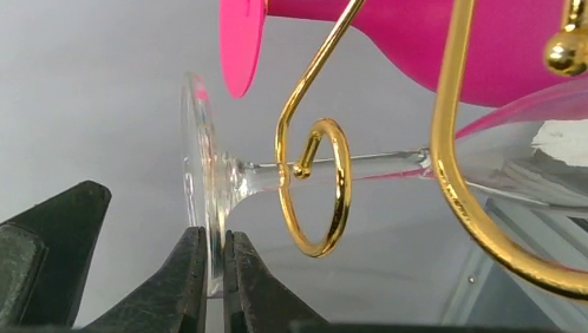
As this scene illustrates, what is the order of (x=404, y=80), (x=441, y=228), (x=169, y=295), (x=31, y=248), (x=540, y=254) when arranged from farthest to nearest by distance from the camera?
(x=441, y=228) > (x=540, y=254) > (x=404, y=80) > (x=31, y=248) > (x=169, y=295)

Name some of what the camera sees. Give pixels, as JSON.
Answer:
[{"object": "hook", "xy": [314, 185]}]

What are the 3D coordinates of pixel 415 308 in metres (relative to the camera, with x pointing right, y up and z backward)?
(0.143, -0.172, -0.639)

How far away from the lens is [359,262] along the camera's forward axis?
582mm

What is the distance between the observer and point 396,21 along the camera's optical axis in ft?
0.725

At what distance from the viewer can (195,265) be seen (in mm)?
111

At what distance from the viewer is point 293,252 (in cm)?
55.3

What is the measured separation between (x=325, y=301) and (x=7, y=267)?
0.500m

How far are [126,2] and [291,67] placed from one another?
0.479 ft

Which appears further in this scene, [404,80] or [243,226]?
[243,226]

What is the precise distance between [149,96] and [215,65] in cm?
6.2

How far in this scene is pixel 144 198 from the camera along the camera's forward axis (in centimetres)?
47.0

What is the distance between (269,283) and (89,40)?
1.159ft

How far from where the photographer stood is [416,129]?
20.08 inches

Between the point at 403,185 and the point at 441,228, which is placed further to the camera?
the point at 441,228

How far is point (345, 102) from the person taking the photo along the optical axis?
1.561 feet

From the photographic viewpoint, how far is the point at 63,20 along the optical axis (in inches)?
14.90

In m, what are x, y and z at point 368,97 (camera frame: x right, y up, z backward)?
(0.066, 0.063, -0.480)
